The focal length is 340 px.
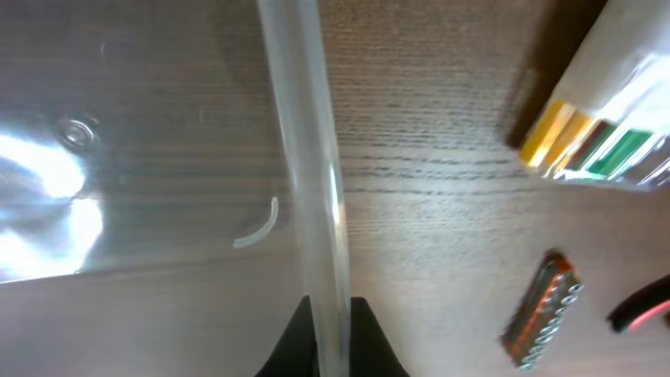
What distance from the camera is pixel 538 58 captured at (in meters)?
0.150

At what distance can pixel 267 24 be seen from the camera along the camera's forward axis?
0.428 ft

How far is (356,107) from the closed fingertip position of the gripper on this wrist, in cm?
9.3

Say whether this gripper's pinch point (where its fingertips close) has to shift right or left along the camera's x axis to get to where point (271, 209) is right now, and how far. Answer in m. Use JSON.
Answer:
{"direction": "left", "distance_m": 0.032}

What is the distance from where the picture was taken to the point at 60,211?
16.9 centimetres

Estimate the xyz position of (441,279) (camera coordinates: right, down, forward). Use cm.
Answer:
(7.6, 6.3, 23.4)

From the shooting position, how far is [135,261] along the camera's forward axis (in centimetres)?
19.4

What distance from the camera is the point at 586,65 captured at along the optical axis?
13.4 cm

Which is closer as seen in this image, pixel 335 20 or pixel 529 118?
pixel 335 20

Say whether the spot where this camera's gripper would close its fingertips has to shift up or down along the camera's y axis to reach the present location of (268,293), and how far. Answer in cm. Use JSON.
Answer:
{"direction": "down", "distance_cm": 3.5}

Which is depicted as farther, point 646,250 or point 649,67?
point 646,250

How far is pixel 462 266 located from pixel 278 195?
13.6 cm

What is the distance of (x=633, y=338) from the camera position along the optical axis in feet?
1.067

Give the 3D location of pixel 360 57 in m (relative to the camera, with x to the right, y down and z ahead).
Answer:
(0.012, -0.054, 0.141)

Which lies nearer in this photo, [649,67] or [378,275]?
[649,67]

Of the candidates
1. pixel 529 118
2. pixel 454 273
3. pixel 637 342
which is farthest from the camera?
pixel 637 342

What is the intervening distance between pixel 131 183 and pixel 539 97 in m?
0.201

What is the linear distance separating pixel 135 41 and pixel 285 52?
57 millimetres

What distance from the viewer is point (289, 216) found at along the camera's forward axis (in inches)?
7.36

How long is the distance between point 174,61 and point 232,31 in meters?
0.027

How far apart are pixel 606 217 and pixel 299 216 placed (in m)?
0.197

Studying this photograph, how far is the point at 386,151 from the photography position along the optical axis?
0.554 feet

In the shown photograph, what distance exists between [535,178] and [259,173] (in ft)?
0.501

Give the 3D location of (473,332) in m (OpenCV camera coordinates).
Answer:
(0.119, 0.122, 0.283)

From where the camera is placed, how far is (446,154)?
0.174 m

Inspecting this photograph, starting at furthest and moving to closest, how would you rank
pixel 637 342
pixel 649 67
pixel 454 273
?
pixel 637 342, pixel 454 273, pixel 649 67

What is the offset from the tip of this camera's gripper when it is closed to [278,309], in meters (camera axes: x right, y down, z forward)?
(-0.036, 0.050, 0.140)
